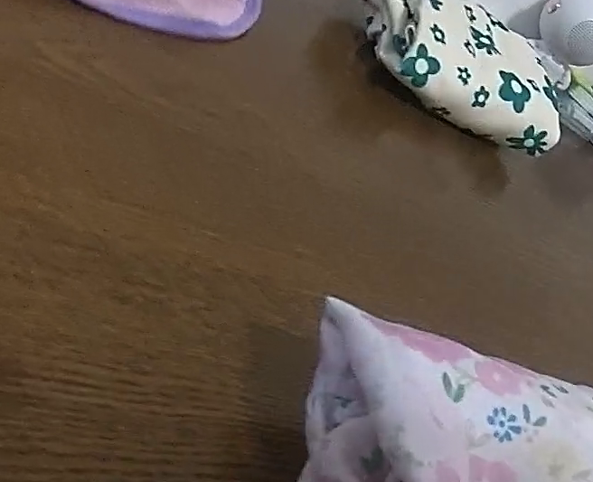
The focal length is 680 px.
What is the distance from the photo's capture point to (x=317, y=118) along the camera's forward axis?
0.349 meters

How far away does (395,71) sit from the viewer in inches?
16.28

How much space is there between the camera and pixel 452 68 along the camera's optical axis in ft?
1.379

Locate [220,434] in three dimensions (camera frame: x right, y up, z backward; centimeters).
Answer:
(-2.2, -5.3, -18.3)

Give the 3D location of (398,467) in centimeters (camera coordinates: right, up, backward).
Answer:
(2.2, -4.9, -14.0)

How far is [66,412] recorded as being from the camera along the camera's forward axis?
16.2 centimetres

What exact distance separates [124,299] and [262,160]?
4.47 inches

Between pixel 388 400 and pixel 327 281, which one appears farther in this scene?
pixel 327 281

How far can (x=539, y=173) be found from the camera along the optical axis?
51.3cm

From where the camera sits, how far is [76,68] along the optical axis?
0.264 meters

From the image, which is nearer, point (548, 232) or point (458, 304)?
point (458, 304)

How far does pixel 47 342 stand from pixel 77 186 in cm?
6.5

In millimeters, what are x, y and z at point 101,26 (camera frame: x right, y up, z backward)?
(-93, 102, -297)

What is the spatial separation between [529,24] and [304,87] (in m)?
0.427

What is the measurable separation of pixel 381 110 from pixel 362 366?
270mm

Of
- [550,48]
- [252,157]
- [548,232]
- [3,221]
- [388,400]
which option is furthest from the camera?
[550,48]

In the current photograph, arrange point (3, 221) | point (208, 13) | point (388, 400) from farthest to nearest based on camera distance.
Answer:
point (208, 13), point (3, 221), point (388, 400)

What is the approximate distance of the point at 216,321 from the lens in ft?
0.696

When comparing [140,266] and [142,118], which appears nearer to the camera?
[140,266]

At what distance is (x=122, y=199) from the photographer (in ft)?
0.748

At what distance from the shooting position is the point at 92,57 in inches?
10.86

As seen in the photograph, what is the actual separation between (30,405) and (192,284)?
0.242 ft

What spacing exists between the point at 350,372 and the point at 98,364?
0.069m
